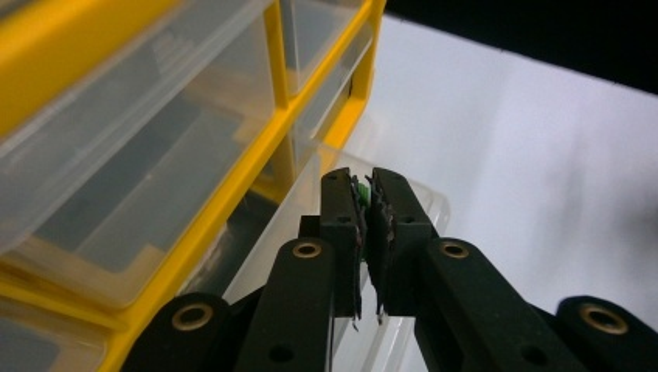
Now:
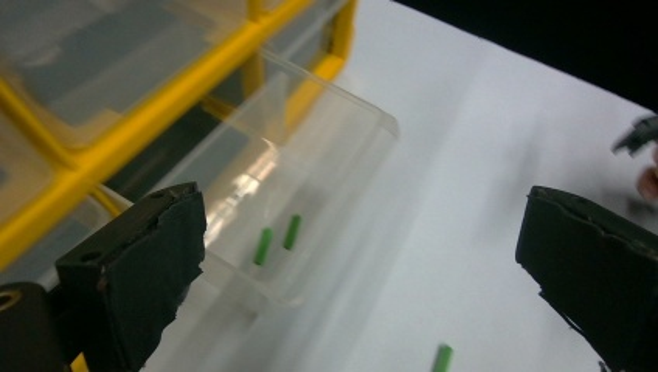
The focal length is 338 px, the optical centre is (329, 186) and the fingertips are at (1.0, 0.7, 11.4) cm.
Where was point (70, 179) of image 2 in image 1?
[121, 341]
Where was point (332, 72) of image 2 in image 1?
[356, 116]
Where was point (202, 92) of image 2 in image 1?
[240, 200]
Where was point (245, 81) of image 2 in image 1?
[277, 164]
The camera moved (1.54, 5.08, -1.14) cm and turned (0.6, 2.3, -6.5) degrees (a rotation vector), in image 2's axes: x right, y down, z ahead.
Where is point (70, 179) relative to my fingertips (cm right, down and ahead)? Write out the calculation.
In image 1: (121, 341)
Lens distortion: small
Corrected for the turn = (121, 341) rotated by (-0.6, -2.3, 6.5) degrees = (84, 323)
Disparity in y = 323 - 179 = 144 px
Pixels from centre = 323 - 186 = 137 px
Depth = (focal length * move down - pixels from centre * move ahead) / disparity = (338 * 5.08 - 137 * (-1.14)) / 144 = (1717.04 - (-156.18)) / 144 = 1873.22 / 144 = 13.0 cm
Right of the camera = (x - centre x) * depth / focal length = (70 - 329) * 13.0 / 338 = -10.0 cm
Down from the camera = (y - centre y) * depth / focal length = (179 - 186) * 13.0 / 338 = -0.3 cm
From the fingertips = (right, down, depth) - fingertips = (-10.0, -0.3, 13.0) - (1.0, 0.7, 11.4) = (-11.0, -1.0, 1.6) cm
Would the fingertips close on that exact spot? no
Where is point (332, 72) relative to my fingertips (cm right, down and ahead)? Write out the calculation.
In image 1: (356, 116)
Lens distortion: small
Corrected for the turn = (356, 116) rotated by (-0.6, -2.3, 6.5) degrees = (350, 123)
Disparity in y = 123 - 72 = 51 px
Pixels from centre = 123 - 186 = -63 px
Depth = (focal length * move down - pixels from centre * move ahead) / disparity = (338 * 5.08 - (-63) * (-1.14)) / 51 = (1717.04 - 71.82) / 51 = 1645.22 / 51 = 32.3 cm
Right of the camera = (x - centre x) * depth / focal length = (332 - 329) * 32.3 / 338 = 0.3 cm
Down from the camera = (y - centre y) * depth / focal length = (72 - 186) * 32.3 / 338 = -10.9 cm
From the fingertips = (right, down, depth) - fingertips = (0.3, -10.9, 32.3) - (1.0, 0.7, 11.4) = (-0.7, -11.6, 20.9) cm
Would the fingertips close on that exact spot? no
